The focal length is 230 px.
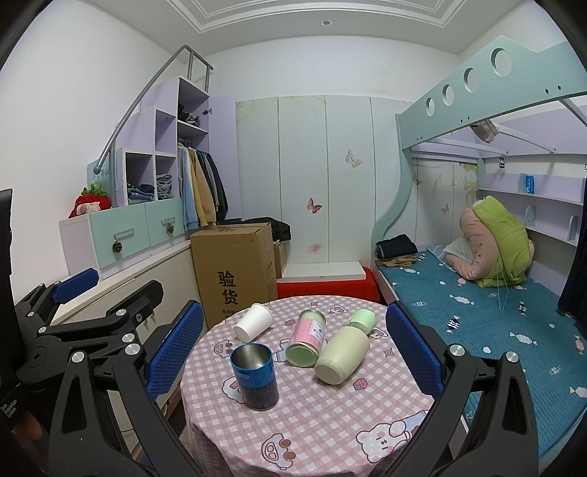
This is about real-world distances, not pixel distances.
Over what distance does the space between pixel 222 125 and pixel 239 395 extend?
1.903 meters

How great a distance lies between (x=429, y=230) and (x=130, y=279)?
2191 millimetres

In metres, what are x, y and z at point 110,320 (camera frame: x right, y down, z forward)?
(-0.098, 0.044, 0.086)

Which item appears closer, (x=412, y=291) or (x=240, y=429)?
(x=240, y=429)

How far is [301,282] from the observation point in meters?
1.613

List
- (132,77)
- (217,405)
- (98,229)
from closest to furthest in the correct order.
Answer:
(217,405), (98,229), (132,77)

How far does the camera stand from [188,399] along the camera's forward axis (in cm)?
31.0

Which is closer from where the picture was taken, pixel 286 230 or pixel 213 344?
pixel 213 344

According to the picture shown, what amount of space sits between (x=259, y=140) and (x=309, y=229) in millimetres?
862

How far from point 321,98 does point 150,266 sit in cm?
176.4

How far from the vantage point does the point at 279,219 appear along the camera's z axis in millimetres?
1905

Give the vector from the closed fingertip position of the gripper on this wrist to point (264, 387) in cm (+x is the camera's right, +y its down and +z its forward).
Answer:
(-4.4, 19.2, 16.1)

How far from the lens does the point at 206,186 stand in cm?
147.6

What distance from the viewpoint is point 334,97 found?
1633 millimetres

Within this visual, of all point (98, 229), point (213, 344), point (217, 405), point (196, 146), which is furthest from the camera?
point (196, 146)

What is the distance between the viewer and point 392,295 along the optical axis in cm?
128.1

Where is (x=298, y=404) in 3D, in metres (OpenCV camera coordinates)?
(0.009, 0.286, 0.312)

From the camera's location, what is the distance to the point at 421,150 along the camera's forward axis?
1.601 m

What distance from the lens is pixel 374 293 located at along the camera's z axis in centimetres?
156.4

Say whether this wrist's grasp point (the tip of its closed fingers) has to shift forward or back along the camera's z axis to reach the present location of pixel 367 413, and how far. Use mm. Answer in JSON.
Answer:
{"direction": "forward", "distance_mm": 144}

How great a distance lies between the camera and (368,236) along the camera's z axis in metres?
1.871

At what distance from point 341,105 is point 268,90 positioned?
646 millimetres

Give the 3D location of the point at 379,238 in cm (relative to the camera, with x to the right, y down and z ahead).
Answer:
(74.0, -0.2, 183.2)

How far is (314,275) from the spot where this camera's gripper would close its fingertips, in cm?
158.4

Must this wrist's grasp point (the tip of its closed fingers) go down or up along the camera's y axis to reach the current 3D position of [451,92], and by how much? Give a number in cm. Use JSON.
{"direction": "up", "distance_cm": 84.9}

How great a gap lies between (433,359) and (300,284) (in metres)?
1.562

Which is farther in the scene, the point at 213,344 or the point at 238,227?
the point at 238,227
